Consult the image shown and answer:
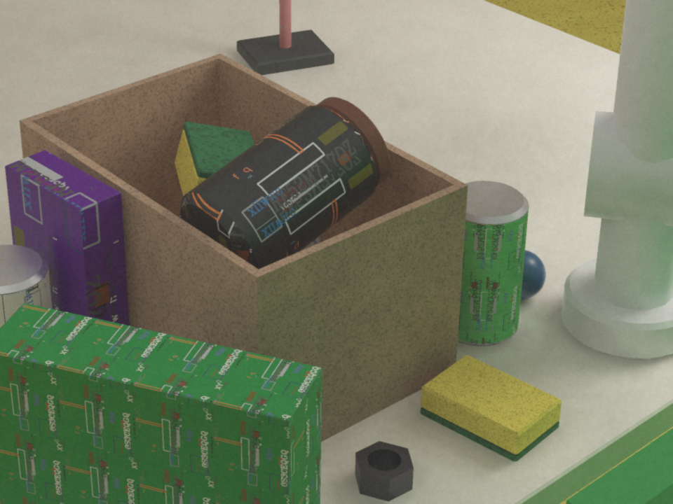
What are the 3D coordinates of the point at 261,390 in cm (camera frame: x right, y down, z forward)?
(-4.7, 8.6, 101.0)

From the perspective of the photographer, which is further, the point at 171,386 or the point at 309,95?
the point at 309,95

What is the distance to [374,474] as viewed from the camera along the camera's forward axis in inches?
45.62

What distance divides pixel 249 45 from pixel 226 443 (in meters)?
0.851

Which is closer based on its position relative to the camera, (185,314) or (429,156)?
(185,314)

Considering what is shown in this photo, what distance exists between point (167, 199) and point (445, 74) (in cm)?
46.1

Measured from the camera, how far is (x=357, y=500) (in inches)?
45.93

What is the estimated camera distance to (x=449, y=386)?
4.069 feet

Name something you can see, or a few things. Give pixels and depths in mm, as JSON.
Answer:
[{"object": "nut", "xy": [383, 471], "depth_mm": 1162}, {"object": "jar", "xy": [291, 183], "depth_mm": 1160}]

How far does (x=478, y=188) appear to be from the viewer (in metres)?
1.307

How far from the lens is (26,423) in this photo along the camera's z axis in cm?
106.2

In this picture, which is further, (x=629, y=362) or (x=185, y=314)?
(x=629, y=362)

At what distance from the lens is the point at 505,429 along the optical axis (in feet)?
3.930

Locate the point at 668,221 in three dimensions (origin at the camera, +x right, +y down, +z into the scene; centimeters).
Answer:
(25.8, -2.4, 127.2)

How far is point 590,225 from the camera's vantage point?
1501 mm

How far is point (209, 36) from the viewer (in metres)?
1.847

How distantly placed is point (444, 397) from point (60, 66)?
733 millimetres

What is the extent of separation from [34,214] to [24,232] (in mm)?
27
